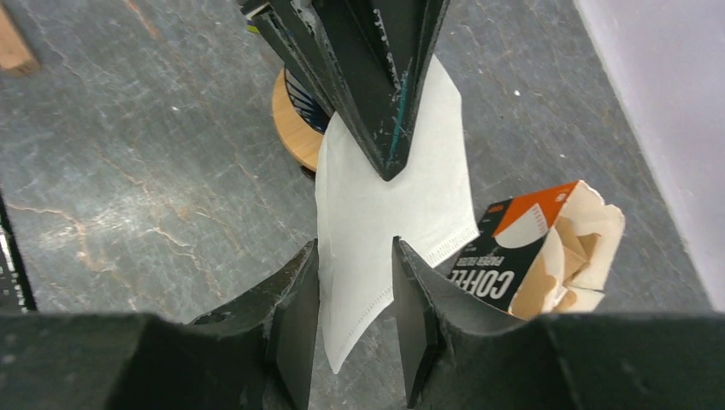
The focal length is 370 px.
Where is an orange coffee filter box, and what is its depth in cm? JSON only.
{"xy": [560, 256], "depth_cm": 32.9}
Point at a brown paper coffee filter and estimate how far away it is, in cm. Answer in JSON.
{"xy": [539, 282], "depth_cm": 31.5}
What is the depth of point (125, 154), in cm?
35.4
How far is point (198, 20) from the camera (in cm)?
39.1
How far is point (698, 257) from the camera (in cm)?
48.9
